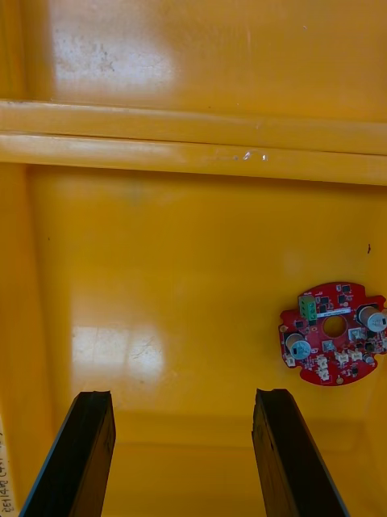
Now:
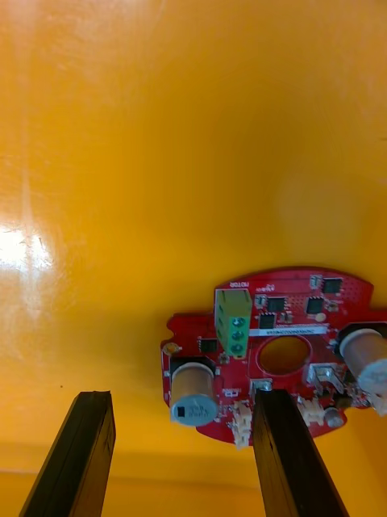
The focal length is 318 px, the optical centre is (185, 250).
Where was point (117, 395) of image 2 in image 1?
[255, 368]
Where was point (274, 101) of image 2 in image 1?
[307, 226]
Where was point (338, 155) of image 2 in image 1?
[333, 238]
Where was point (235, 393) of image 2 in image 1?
[316, 351]
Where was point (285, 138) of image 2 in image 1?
[313, 236]
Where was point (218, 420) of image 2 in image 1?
[311, 369]
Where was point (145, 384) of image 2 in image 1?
[269, 358]
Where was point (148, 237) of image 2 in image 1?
[269, 278]
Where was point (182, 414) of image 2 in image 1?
[295, 352]
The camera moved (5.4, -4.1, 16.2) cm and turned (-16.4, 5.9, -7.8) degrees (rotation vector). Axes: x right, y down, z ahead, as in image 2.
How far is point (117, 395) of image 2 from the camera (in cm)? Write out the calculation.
Same point in image 1: (255, 368)
Lens distortion: small
With the camera's turn undone = (255, 368) rotated by (16.4, -5.9, 7.8) degrees = (209, 277)
Disparity in y = 277 - 395 = -118 px
Pixels from centre = 277 - 250 = 27 px
Depth = (focal length * move down - pixels from centre * move ahead) / disparity = (318 * (-4.1) - 27 * 16.2) / (-118) = (-1303.8 - 437.4) / (-118) = -1741.2 / (-118) = 14.8 cm
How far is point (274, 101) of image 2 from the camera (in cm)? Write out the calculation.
Same point in image 1: (307, 226)
Lens distortion: small
With the camera's turn undone = (307, 226) rotated by (16.4, -5.9, 7.8) degrees = (285, 148)
Disparity in y = 148 - 101 = 47 px
Pixels from centre = 148 - 250 = -102 px
Depth = (focal length * move down - pixels from centre * move ahead) / disparity = (318 * (-4.1) - (-102) * 16.2) / 47 = (-1303.8 - (-1652.4)) / 47 = 348.6 / 47 = 7.4 cm
